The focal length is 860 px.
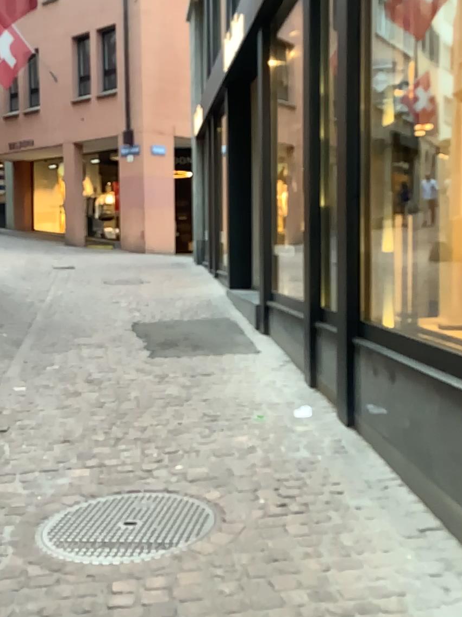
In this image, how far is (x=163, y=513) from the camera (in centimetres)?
358

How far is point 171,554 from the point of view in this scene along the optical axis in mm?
3178

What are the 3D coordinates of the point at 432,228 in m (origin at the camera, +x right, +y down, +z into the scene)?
(1.16, -0.46, 4.91)

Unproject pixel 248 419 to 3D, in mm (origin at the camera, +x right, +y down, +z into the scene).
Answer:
(104, 640, 4975)

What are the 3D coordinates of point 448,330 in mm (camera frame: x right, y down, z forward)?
(1231, 123, 4825)

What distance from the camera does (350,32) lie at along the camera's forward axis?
4732mm

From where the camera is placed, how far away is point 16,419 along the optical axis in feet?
16.4

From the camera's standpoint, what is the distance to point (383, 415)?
13.6 feet

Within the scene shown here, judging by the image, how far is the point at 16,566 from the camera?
3.13m

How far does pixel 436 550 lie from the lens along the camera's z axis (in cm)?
311

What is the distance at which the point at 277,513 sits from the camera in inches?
139

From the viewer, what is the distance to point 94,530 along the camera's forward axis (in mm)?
3429
